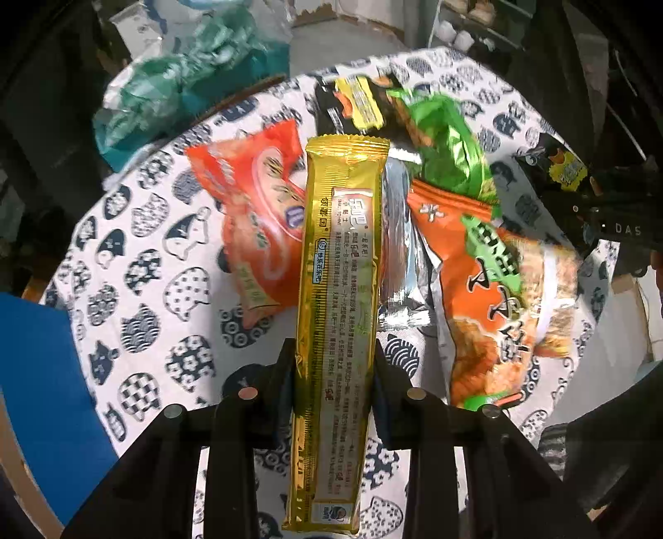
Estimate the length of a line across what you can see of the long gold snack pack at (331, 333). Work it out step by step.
Physical span ≈ 2.9 cm
Opposite edges: (296, 331), (375, 336)
Apparent span = √((375 - 296)² + (336 - 331)²) = 79 px
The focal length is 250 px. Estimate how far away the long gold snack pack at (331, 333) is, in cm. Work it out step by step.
Distance = focal length × physical span / apparent span = 250 × 2.9 / 79 = 9.2 cm
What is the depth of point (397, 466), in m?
0.131
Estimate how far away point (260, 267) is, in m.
0.151
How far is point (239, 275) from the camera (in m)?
0.156
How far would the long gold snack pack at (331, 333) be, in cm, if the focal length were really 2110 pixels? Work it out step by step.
Distance = focal length × physical span / apparent span = 2110 × 2.9 / 79 = 77.5 cm
